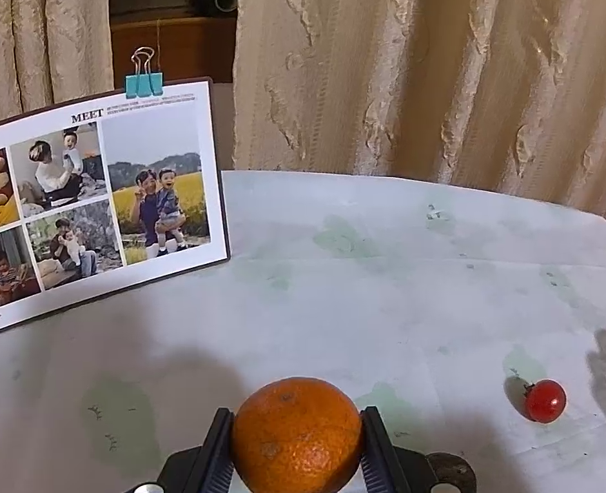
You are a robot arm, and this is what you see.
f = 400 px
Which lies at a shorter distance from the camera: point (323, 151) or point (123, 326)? Point (123, 326).
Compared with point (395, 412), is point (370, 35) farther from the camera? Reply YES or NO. YES.
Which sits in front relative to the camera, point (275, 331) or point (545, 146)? Point (275, 331).
